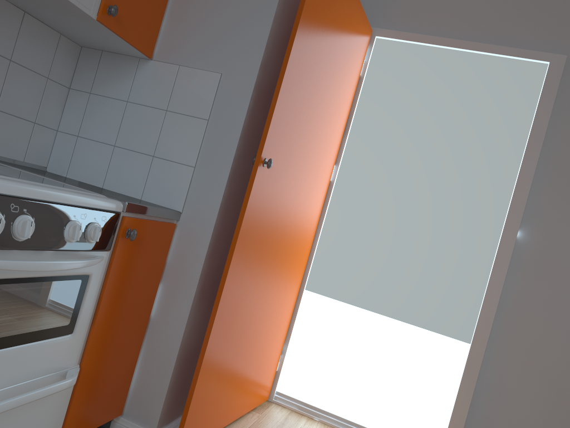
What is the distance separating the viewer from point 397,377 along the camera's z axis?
8268 mm

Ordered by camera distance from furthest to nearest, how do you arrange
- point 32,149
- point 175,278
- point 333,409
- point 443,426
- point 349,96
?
point 443,426 → point 333,409 → point 349,96 → point 32,149 → point 175,278

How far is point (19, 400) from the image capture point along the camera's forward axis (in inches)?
48.7

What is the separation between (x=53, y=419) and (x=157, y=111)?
1.14 metres

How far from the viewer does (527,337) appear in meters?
2.30

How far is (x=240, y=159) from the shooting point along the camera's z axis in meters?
1.89

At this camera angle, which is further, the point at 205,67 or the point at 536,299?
the point at 536,299

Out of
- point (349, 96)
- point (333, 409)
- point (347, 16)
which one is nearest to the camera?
point (347, 16)

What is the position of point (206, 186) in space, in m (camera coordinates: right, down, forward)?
(-0.24, -0.08, 1.86)

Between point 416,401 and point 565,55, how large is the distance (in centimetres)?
604

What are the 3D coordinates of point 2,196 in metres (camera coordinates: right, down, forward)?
(-0.59, -0.03, 1.09)

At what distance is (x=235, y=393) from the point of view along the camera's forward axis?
214 centimetres

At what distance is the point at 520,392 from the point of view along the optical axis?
2.29 meters

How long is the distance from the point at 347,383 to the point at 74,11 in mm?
6581

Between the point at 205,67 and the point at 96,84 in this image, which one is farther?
the point at 96,84

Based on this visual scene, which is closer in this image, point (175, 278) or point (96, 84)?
point (175, 278)

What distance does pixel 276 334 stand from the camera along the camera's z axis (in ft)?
7.99

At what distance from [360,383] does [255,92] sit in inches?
251

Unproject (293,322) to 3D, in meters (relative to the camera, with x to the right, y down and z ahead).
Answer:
(0.12, 0.60, 2.61)

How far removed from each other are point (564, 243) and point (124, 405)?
2049mm

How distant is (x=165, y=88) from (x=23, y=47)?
1.74 feet

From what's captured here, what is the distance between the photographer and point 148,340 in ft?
6.13

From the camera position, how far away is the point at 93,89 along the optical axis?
2049mm
